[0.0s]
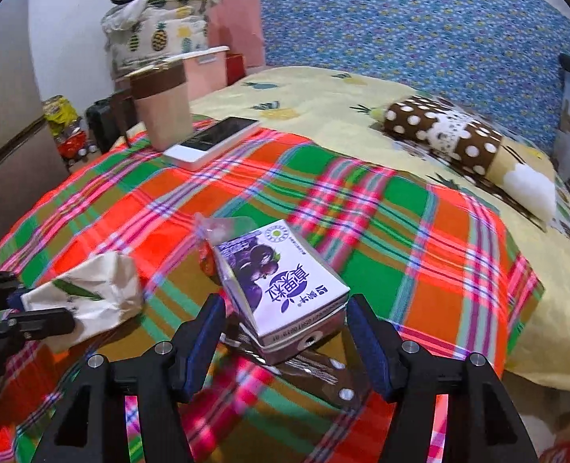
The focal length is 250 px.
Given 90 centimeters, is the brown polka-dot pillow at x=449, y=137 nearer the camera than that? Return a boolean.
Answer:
true
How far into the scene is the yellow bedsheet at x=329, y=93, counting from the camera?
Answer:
Looks like 78.9 centimeters.
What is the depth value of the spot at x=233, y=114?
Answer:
The depth is 64.1 centimeters.
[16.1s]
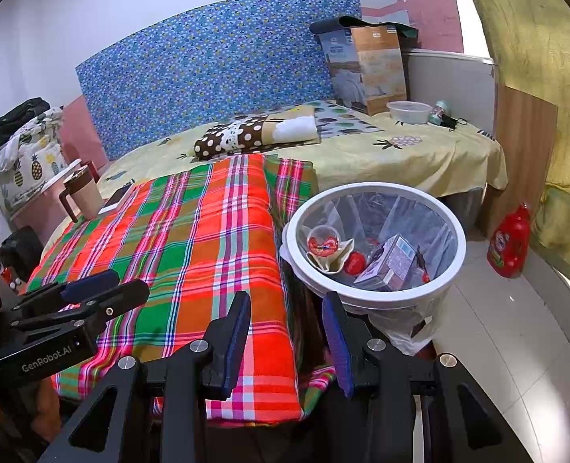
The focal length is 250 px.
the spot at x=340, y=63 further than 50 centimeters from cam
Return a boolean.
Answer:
true
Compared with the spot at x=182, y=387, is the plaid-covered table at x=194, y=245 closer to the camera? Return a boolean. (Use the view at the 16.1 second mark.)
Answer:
false
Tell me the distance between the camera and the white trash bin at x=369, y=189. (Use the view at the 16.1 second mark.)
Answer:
It's about 39.7 centimeters away.
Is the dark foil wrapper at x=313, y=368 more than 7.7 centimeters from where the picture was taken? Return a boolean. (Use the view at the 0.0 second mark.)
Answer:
true
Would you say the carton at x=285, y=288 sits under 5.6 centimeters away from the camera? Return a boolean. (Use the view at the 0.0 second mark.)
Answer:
false
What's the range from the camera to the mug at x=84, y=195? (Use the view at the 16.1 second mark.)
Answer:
It's roughly 48.1 centimeters from the lens.
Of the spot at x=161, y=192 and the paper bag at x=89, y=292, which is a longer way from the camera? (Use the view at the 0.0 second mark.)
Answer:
The spot at x=161, y=192 is more distant.
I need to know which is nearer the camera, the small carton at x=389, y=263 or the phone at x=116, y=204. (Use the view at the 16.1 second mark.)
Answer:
The small carton is the nearer one.
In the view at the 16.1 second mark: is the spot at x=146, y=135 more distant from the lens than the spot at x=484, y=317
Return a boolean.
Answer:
true
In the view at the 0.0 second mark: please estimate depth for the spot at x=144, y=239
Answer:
Around 20.3 centimeters.
